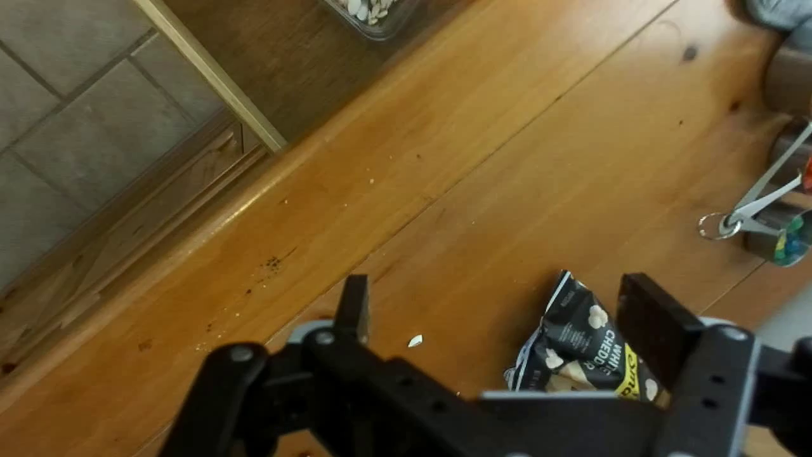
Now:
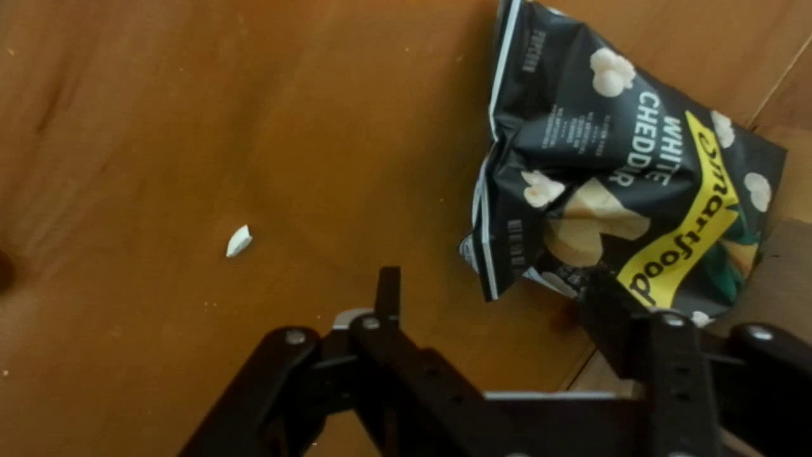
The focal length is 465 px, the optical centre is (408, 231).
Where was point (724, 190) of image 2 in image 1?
[633, 386]
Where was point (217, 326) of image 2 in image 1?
hidden
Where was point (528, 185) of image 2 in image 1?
[548, 356]
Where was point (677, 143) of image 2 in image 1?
[617, 358]
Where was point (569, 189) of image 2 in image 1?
[565, 363]
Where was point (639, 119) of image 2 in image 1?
[604, 342]
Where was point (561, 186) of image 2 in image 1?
[561, 361]
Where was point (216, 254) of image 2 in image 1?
[403, 343]
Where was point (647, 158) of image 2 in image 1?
[602, 361]
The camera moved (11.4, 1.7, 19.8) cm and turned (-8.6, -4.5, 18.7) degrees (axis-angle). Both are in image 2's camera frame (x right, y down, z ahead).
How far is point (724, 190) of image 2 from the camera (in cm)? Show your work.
Match in image 1: (633, 386)
Lens distortion: small
With the camera's turn undone = (633, 386) rotated by (8.6, 4.5, -18.7) degrees = (701, 232)
Parallax in y = 232 - 190 = 42 px
Pixels from centre = 232 - 231 = 1 px
Depth = (focal length · move down - pixels from centre · move ahead) / parallax = (465 · 1.7 - 1 · 19.8) / 42 = (790.5 - 19.8) / 42 = 770.7 / 42 = 18.4 cm
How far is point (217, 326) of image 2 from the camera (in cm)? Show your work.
Match in image 1: hidden, so can't triangulate
Estimated depth ≈ 18.3 cm
